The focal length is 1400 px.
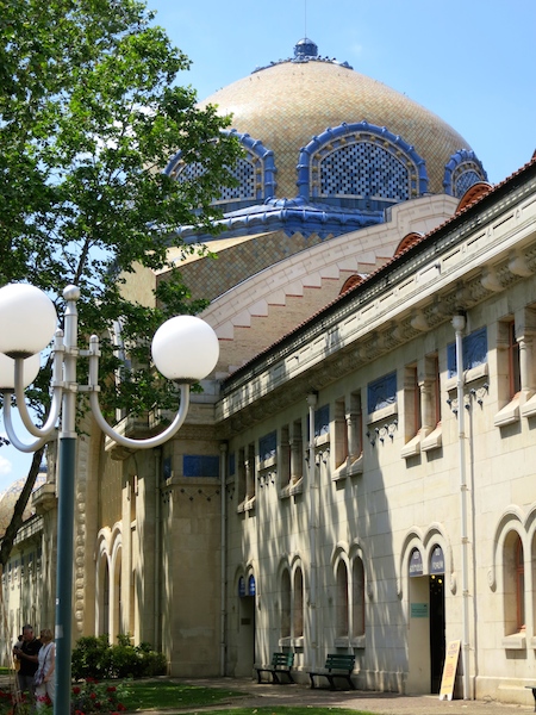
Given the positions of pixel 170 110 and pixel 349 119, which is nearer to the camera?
pixel 170 110

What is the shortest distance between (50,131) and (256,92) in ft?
54.9

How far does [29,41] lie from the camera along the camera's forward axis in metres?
30.8

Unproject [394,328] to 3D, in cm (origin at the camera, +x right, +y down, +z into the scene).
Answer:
(237, -55, 2622)

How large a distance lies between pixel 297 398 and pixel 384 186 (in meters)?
14.5

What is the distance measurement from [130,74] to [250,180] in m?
13.4

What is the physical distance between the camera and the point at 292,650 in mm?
32188

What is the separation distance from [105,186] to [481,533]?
44.0 feet

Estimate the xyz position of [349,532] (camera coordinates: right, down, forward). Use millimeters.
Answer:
(1684, 3603, 28953)

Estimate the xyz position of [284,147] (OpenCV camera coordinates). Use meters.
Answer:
(0.52, -6.82, 45.47)

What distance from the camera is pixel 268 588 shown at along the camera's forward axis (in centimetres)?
3444

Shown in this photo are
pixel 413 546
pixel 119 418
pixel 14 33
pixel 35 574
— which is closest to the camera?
pixel 413 546

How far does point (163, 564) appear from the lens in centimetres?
3944

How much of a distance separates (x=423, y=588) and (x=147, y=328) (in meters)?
10.3

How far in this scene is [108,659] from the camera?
36812 mm

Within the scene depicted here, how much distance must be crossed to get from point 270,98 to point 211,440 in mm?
13978

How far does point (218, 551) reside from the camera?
126 ft

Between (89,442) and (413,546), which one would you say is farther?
(89,442)

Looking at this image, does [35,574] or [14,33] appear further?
[35,574]

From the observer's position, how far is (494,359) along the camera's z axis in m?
22.3

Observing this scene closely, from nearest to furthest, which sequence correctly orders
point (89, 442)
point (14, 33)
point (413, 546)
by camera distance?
point (413, 546) < point (14, 33) < point (89, 442)

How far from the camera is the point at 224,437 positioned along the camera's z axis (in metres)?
38.6

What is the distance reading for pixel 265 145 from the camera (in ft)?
150
